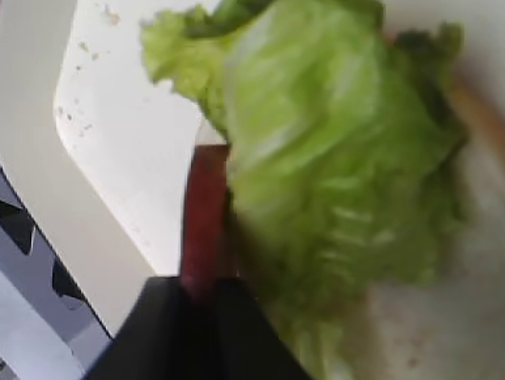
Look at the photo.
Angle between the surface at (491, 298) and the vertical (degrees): 82
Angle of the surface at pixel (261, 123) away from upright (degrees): 76
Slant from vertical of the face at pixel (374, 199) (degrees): 60
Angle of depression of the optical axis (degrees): 41
